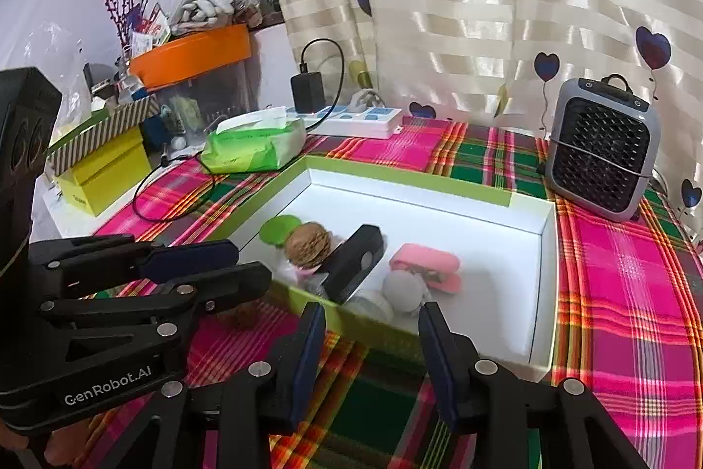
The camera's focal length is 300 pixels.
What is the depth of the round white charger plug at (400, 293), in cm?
18.6
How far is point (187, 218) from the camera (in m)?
0.30
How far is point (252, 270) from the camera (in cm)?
13.4
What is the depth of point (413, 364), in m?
0.16
